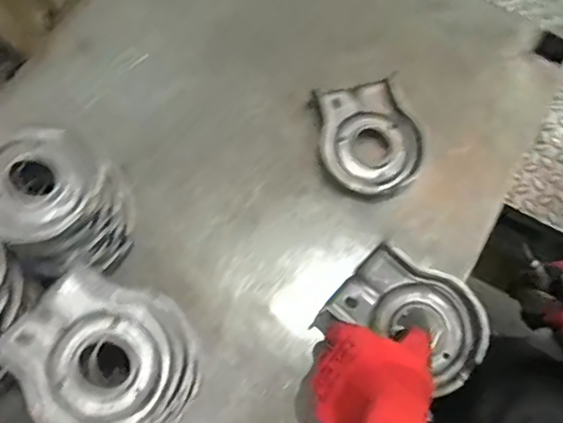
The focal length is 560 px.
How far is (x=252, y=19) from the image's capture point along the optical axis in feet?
1.990

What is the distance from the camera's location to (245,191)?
54.6 centimetres

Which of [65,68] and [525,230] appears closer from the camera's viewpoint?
[65,68]

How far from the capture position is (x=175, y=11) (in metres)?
0.609

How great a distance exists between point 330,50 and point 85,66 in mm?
258

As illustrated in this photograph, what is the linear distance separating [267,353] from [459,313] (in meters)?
0.172

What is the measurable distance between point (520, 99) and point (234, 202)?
322 millimetres

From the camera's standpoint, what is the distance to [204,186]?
0.545 metres

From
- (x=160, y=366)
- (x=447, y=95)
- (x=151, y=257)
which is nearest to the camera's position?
(x=160, y=366)

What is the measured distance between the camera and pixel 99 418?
0.381 metres

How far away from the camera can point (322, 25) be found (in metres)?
0.599

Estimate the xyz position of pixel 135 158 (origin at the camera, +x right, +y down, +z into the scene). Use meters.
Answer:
(-0.147, -0.053, 0.561)

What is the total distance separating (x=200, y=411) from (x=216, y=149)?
0.249m

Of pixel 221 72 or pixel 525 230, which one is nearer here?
pixel 221 72

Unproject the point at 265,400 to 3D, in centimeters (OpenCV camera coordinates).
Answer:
(-1.4, 16.8, 49.8)

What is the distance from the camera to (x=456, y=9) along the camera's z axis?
602mm

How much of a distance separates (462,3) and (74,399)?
0.544m

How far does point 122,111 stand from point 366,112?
25.3cm

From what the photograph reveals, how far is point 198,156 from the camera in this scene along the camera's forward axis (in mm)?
561

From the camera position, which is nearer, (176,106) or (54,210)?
(54,210)

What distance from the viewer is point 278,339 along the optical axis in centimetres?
50.8

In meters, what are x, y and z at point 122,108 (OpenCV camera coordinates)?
(-0.165, -0.107, 0.577)

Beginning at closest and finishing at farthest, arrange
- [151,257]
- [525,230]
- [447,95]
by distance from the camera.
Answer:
1. [151,257]
2. [447,95]
3. [525,230]
